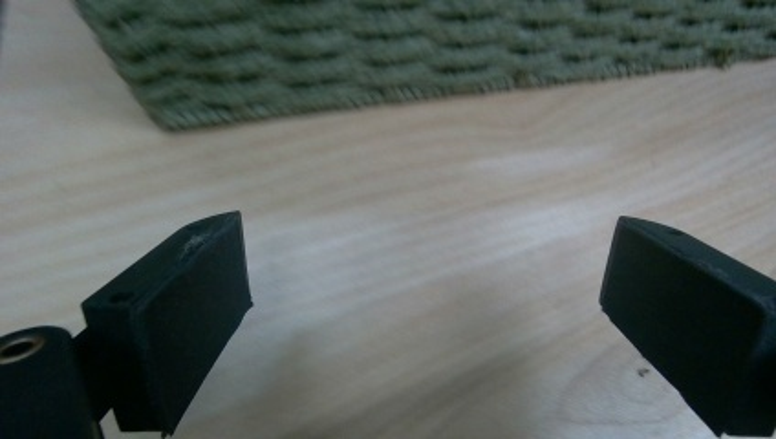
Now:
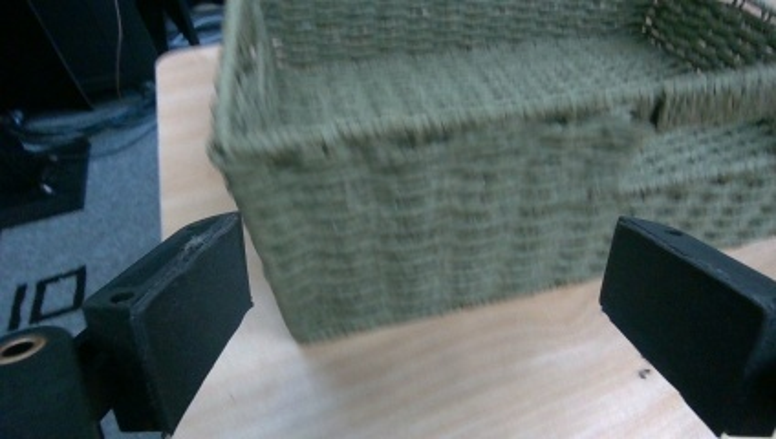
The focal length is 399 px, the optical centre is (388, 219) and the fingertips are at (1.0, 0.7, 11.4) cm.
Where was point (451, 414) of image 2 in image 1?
[348, 217]
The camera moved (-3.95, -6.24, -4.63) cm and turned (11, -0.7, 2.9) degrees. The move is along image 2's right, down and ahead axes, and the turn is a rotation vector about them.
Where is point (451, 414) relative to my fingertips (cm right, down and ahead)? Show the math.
In image 1: (348, 217)
Lens distortion: small
Corrected for the turn = (348, 217) rotated by (-11, 0.7, -2.9) degrees = (354, 296)
Shift in y = 296 - 414 = -118 px
Pixels from centre = 296 - 219 = 77 px
Depth = (focal length * move down - pixels from centre * move ahead) / shift = (399 * (-6.24) - 77 * (-4.63)) / (-118) = (-2489.76 - (-356.51)) / (-118) = -2133.25 / (-118) = 18.1 cm
Right of the camera = (x - centre x) * depth / focal length = (451 - 388) * 18.1 / 399 = 2.9 cm
Down from the camera = (y - centre y) * depth / focal length = (414 - 219) * 18.1 / 399 = 8.8 cm
From the fingertips = (right, down, depth) - fingertips = (2.9, 8.8, 18.1) - (1.0, 0.7, 11.4) = (1.9, 8.1, 6.7) cm
Would the fingertips close on that exact spot? no
